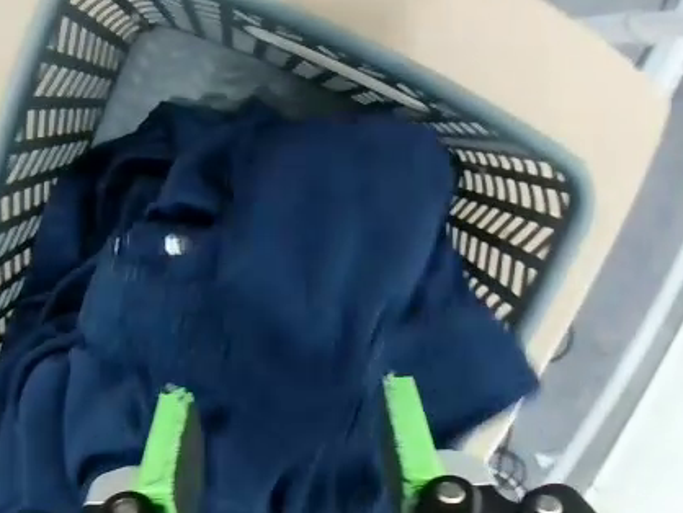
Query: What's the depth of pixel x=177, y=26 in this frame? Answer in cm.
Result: 28.3 centimeters
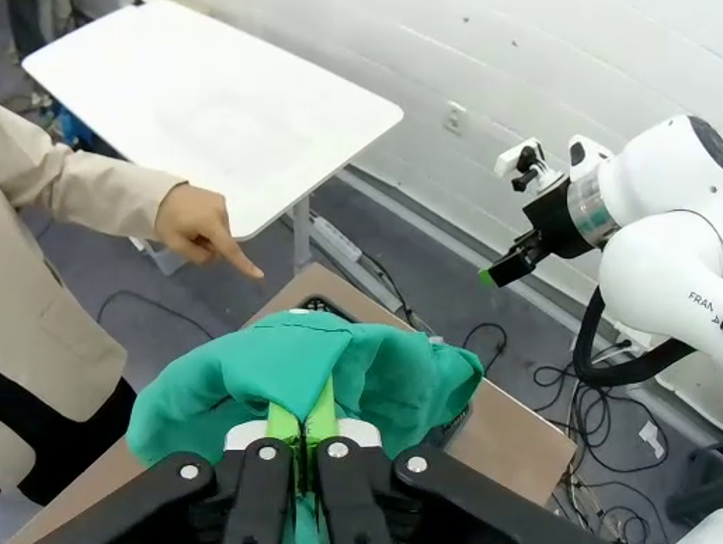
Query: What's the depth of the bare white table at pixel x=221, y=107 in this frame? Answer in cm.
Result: 123.6 centimeters
